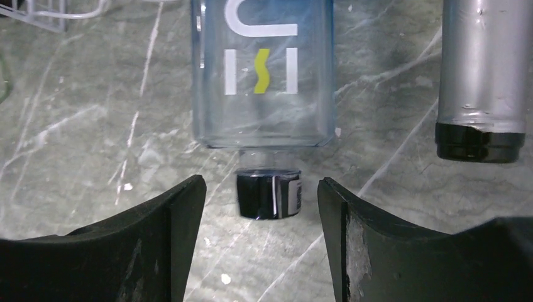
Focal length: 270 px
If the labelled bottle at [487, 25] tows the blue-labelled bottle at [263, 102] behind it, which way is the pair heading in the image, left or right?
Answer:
right
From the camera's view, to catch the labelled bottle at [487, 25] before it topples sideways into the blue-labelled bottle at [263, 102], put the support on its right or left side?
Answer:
left
